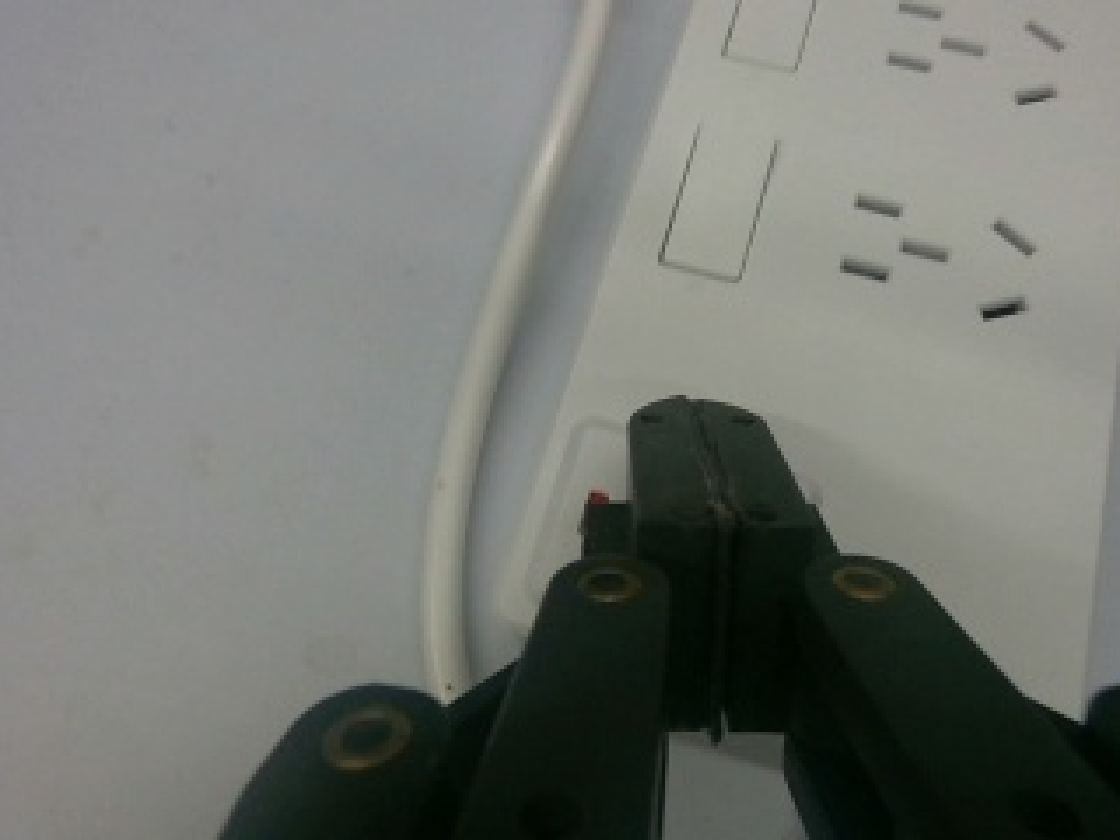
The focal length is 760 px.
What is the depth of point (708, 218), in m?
0.128
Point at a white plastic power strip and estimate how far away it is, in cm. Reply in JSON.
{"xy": [866, 274], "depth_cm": 12.6}
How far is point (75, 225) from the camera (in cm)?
15.7
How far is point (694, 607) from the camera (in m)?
0.075
